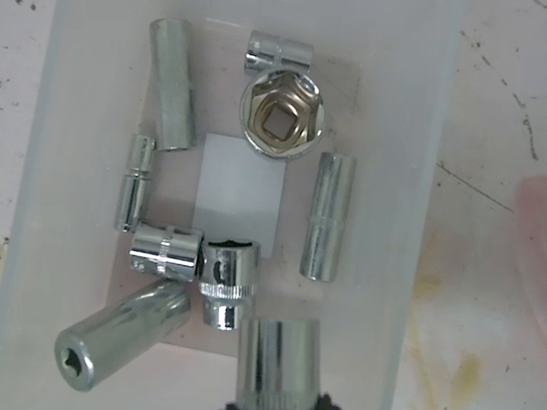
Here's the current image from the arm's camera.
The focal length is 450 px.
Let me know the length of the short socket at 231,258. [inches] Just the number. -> 1.3
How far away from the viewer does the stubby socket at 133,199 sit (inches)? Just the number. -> 7.1
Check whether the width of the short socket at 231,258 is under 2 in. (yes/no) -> Yes
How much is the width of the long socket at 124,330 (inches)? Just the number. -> 0.8
